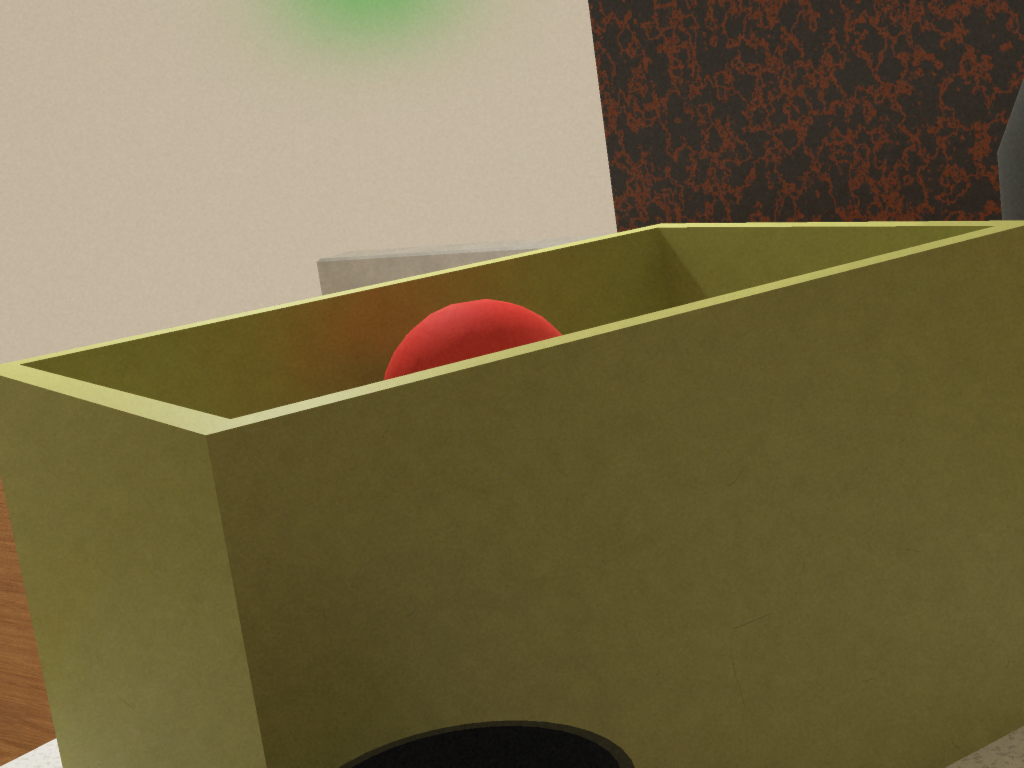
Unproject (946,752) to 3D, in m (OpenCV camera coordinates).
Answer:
(0.143, 0.121, 0.494)

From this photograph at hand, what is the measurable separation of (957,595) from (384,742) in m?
0.213

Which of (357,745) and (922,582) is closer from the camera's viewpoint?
(357,745)

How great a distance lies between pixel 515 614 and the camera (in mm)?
393

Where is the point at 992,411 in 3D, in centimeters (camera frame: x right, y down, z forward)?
(15.8, 0.9, 49.2)

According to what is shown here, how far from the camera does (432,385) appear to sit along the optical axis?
1.223 feet

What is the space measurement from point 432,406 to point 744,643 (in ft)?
0.428

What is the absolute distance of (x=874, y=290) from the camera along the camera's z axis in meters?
0.457

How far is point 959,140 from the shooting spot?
4638 mm

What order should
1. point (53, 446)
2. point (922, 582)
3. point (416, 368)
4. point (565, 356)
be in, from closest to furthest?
point (565, 356), point (53, 446), point (922, 582), point (416, 368)

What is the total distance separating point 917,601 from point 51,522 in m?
0.276

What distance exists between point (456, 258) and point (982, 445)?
161.8 cm

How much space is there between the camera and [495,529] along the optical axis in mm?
387

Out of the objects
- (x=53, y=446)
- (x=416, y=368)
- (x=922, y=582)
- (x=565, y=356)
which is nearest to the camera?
(x=565, y=356)

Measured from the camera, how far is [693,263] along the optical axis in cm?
63.5

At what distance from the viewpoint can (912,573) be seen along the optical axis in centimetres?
47.7

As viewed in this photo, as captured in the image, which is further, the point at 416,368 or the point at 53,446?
the point at 416,368

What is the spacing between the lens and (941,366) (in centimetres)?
47.6

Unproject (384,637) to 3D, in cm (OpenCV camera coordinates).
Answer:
(-3.2, 6.3, 37.1)

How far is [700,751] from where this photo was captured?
0.433m

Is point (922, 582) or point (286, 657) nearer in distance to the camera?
point (286, 657)

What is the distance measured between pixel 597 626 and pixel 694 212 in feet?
17.716

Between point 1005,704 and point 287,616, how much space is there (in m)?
0.274
